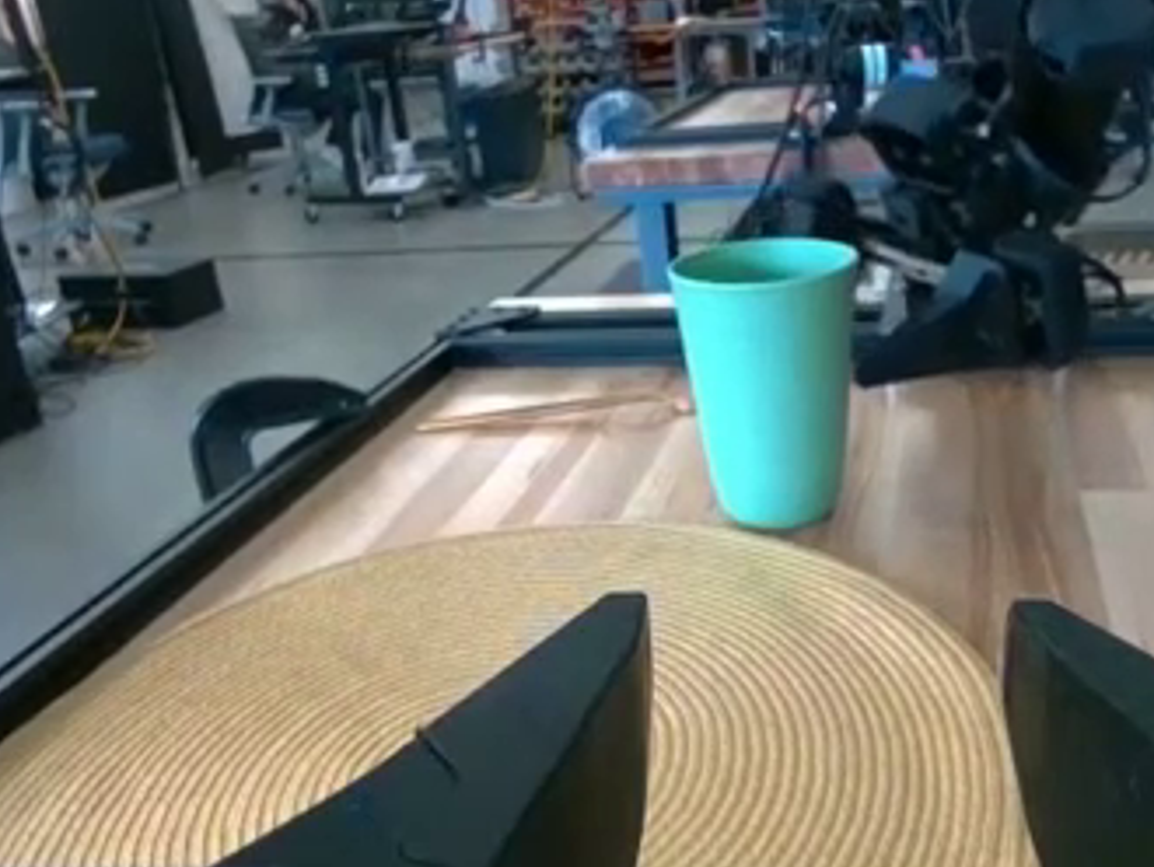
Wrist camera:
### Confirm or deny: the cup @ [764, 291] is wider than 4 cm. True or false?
True

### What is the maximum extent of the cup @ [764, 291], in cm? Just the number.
13.6

